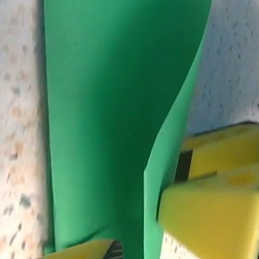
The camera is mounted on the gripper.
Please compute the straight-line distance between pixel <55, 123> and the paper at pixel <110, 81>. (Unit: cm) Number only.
2.8
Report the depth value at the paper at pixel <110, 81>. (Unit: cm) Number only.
14.7
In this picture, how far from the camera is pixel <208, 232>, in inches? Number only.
4.9
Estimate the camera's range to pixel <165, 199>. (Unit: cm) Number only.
13.7
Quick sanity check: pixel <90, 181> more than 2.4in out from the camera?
Yes.
